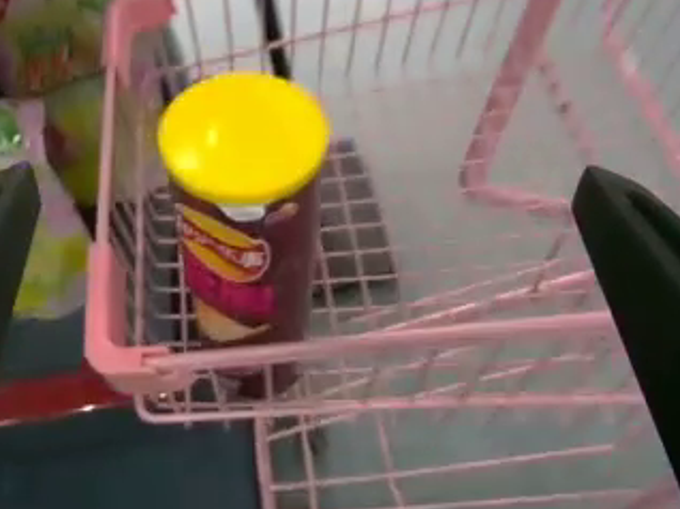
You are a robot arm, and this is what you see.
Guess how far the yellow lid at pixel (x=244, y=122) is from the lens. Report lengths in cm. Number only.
28.6
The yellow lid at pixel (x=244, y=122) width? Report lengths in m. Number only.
0.067
